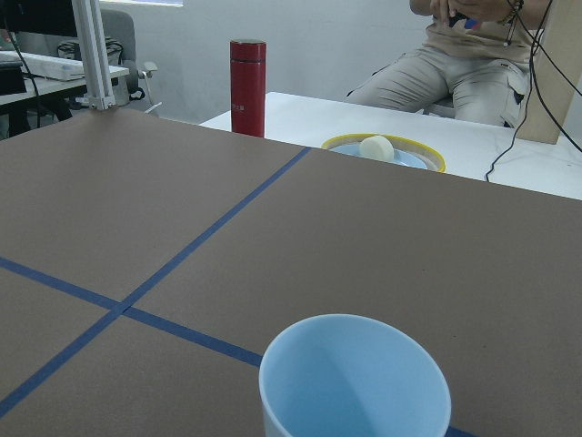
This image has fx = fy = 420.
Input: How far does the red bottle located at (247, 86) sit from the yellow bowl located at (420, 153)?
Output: 0.341 meters.
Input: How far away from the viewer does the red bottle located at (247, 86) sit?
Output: 0.756 meters.
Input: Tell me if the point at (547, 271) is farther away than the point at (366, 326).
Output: Yes.
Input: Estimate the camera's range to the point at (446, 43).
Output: 1.429 meters.
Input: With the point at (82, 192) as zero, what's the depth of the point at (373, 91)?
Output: 0.933 meters.
